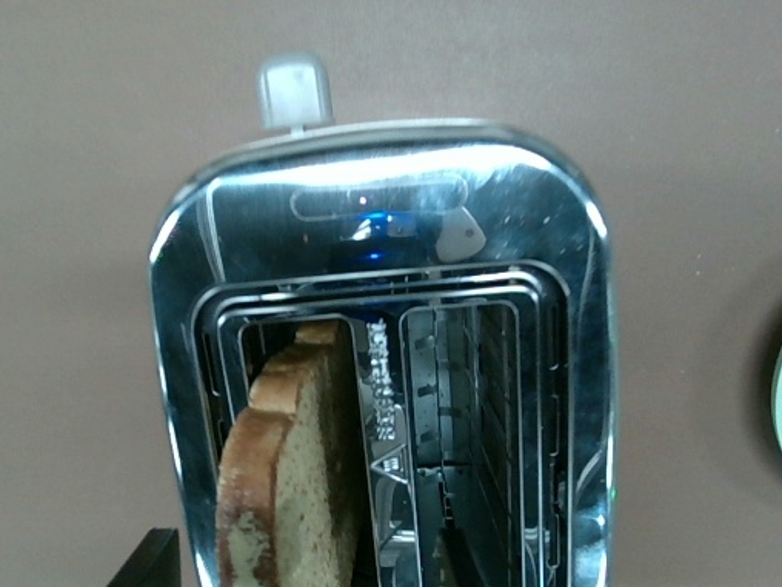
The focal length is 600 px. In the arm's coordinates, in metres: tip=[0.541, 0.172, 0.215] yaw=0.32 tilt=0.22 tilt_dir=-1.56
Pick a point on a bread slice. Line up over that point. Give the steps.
Bread slice: pixel (290, 486)
Where the gripper would land: (320, 486)
Gap right in the picture ≈ -0.006 m
Gap up in the picture ≈ 0.010 m
Picture right, in the arm's axes = (cos(yaw), sin(yaw)) = (cos(0.32), sin(0.32)) = (0.949, 0.315)
Picture up, in the arm's axes = (-sin(yaw), cos(yaw)) = (-0.315, 0.949)
Move = gap right * picture right + gap up * picture up = -0.006 * (0.949, 0.315) + 0.010 * (-0.315, 0.949) = (-0.009, 0.008) m
Goal = tip + move = (0.541, 0.172) + (-0.009, 0.008) = (0.532, 0.180) m
Distance to move = sqrt((-0.009)^2 + 0.008^2) = 0.012 m
Lined up before moving (within 0.02 m)? 0.012 < 0.02, so yes
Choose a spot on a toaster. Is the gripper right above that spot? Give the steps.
Toaster: pixel (451, 236)
Where the gripper would land: (320, 486)
Gap right in the picture ≈ 0.041 m
Gap up in the picture ≈ 0.080 m
Picture right, in the arm's axes = (cos(yaw), sin(yaw)) = (cos(0.32), sin(0.32)) = (0.949, 0.315)
Picture up, in the arm's axes = (-sin(yaw), cos(yaw)) = (-0.315, 0.949)
Move = gap right * picture right + gap up * picture up = 0.041 * (0.949, 0.315) + 0.080 * (-0.315, 0.949) = (0.014, 0.089) m
Goal = tip + move = (0.541, 0.172) + (0.014, 0.089) = (0.555, 0.261) m
Distance to move = sqrt(0.014^2 + 0.089^2) = 0.090 m
Lined up (within 0.02 m)? 0.090 >= 0.02, so no
